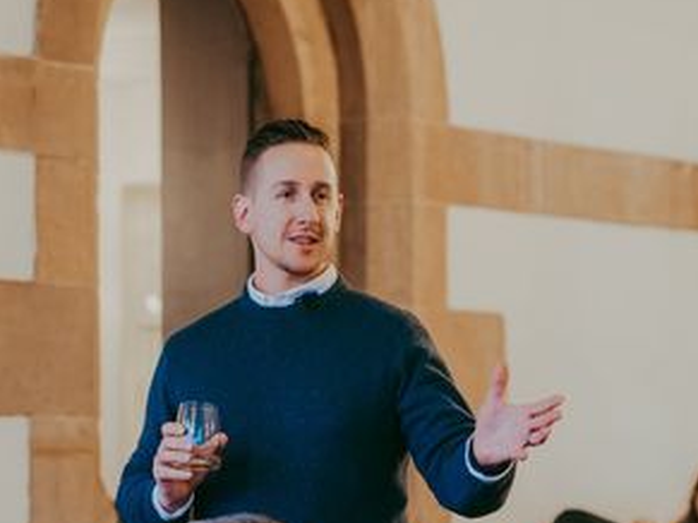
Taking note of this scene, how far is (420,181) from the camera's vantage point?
7.69m

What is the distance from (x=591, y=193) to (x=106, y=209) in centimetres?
521

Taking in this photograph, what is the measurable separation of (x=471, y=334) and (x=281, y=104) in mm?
1122

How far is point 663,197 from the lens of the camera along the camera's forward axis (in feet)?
29.8

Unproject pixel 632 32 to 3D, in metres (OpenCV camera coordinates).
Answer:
(1.16, -0.94, 8.95)

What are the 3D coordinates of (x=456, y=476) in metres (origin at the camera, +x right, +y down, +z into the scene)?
(0.18, 0.36, 3.67)

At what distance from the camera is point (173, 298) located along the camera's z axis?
7.71m

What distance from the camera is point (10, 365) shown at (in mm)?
6174

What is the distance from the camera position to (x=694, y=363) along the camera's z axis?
9230 millimetres

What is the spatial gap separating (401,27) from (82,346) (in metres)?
1.95

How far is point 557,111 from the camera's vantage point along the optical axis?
8489 mm

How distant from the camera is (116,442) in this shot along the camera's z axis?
12998 millimetres

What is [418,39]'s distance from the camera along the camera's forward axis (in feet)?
25.4

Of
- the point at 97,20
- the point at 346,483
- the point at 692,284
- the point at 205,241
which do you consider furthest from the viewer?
the point at 692,284

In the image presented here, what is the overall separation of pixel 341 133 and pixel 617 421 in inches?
72.5

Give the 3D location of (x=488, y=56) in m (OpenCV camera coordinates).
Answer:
(0.52, -0.77, 8.13)

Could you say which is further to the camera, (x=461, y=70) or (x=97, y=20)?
(x=461, y=70)

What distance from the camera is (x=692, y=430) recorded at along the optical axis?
918 centimetres

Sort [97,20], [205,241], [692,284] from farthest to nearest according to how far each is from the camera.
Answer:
[692,284] > [205,241] > [97,20]

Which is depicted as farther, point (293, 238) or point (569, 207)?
point (569, 207)

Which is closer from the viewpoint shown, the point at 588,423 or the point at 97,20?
the point at 97,20

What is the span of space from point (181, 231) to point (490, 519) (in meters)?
1.55

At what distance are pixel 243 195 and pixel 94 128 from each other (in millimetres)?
2584
